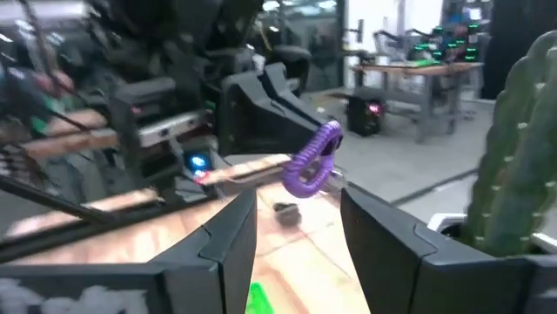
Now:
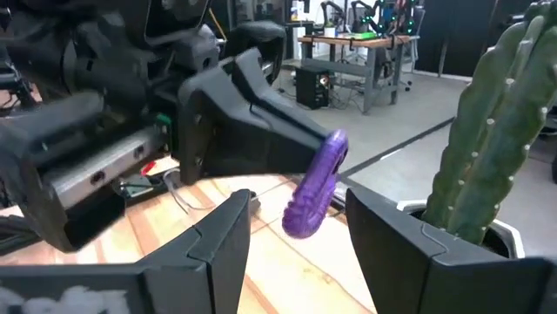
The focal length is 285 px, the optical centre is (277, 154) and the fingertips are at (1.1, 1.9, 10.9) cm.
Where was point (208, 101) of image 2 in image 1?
[241, 93]
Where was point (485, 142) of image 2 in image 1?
[520, 146]
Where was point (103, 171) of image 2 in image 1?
[167, 129]
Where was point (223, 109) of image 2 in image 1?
[251, 99]
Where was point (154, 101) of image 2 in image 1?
[205, 91]
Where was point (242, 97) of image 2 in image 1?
[266, 94]
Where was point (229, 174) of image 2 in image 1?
[253, 151]
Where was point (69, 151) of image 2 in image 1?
[151, 114]
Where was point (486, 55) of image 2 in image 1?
[517, 63]
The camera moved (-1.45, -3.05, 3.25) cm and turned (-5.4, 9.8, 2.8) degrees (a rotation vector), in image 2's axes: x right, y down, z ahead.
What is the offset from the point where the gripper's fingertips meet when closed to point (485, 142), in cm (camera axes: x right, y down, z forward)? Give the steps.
Same point in image 1: (520, 146)
Lens distortion: small
With the camera's turn undone = (520, 146) rotated by (5.4, -9.8, -2.8) degrees = (446, 112)
Disparity in x = 446 - 485 = -39 px
Pixels from centre = 446 - 277 = 169 px
Depth = (focal length × move right - pixels from centre × move ahead) / disparity = (285 × (-1.45) - 169 × 3.25) / (-39) = (-413.25 - 549.25) / (-39) = -962.5 / (-39) = 24.7 cm
Right of the camera ≈ 18.3 cm
Down from the camera ≈ -1.1 cm
Offset = (right, down, depth) - fingertips = (18.3, -1.1, 24.7) - (1.1, 1.9, 10.9) = (17.2, -3.0, 13.8) cm
Between the fingers? no
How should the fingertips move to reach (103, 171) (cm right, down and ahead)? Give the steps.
Same point in image 1: (167, 129)
Lens distortion: small
With the camera's turn undone = (167, 129) rotated by (5.4, -9.8, -2.8) degrees = (103, 105)
Disparity in y = 105 - 171 = -66 px
Pixels from centre = 105 - 154 = -49 px
Depth = (focal length × move down - pixels from centre × move ahead) / disparity = (285 × (-3.05) - (-49) × 3.25) / (-66) = (-869.25 - (-159.25)) / (-66) = -710 / (-66) = 10.8 cm
Right of the camera = (x - centre x) × depth / focal length = (103 - 277) × 10.8 / 285 = -6.6 cm
Down from the camera = (y - centre y) × depth / focal length = (171 - 154) × 10.8 / 285 = 0.6 cm
Offset = (right, down, depth) - fingertips = (-6.6, 0.6, 10.8) - (1.1, 1.9, 10.9) = (-7.7, -1.3, -0.1) cm
Between the fingers? no
